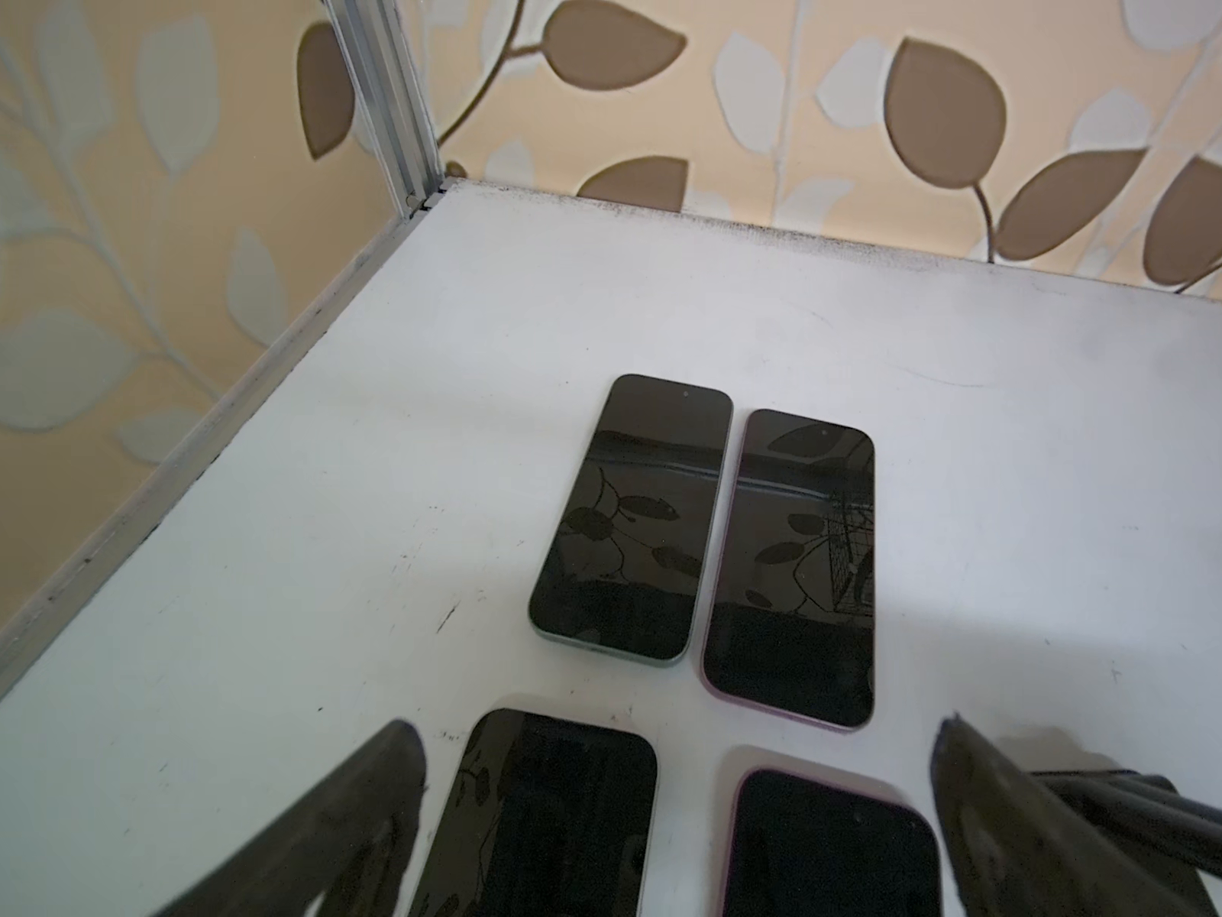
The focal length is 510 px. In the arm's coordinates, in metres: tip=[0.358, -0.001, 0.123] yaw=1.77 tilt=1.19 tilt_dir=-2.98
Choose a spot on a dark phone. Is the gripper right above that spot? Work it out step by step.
Dark phone: pixel (547, 813)
Where the gripper would land: (650, 833)
Error right in the image: about -0.036 m
Error up in the image: about 0.005 m
Image right, in the arm's axes = (cos(yaw), sin(yaw)) = (cos(1.77), sin(1.77)) = (-0.198, 0.980)
Image up, in the arm's axes = (-sin(yaw), cos(yaw)) = (-0.980, -0.198)
Move = error right * image right + error up * image up = -0.036 * (-0.198, 0.980) + 0.005 * (-0.980, -0.198) = (0.002, -0.036) m
Target = tip + move = (0.358, -0.001) + (0.002, -0.036) = (0.360, -0.037) m
Distance to move = sqrt(0.002^2 + (-0.036)^2) = 0.036 m
Lined up (within 0.02 m)? 0.036 >= 0.02, so no
